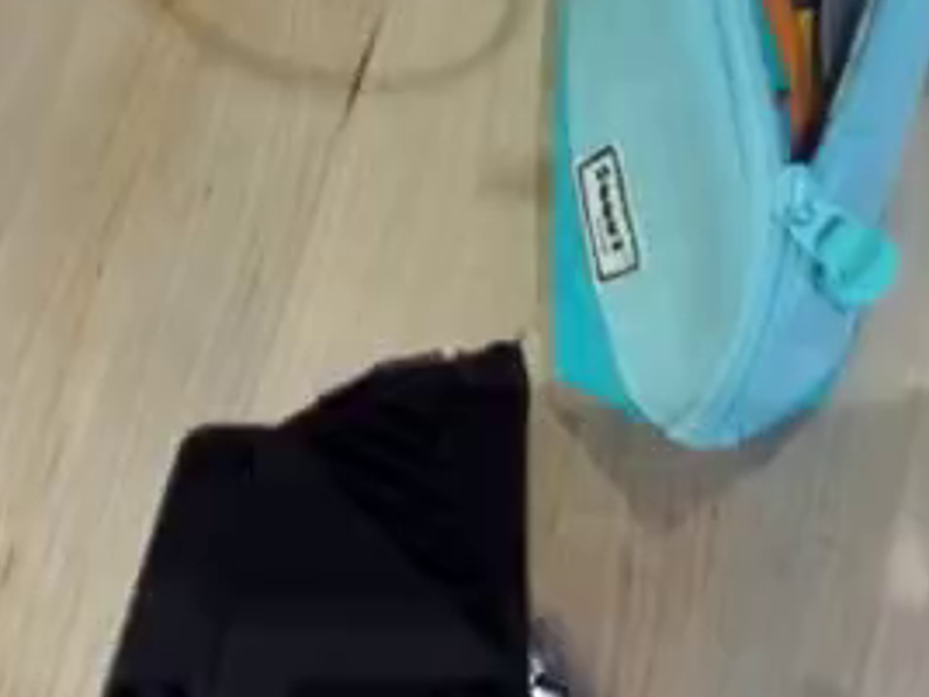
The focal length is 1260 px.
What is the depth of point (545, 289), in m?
0.365
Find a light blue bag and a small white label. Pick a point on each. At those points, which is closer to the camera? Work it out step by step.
Light blue bag: pixel (722, 254), depth ≈ 28.3 cm
Small white label: pixel (604, 202), depth ≈ 32.0 cm
Depths: 28.3 < 32.0
Answer: light blue bag
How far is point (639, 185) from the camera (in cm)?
30.8
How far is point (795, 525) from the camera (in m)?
0.345
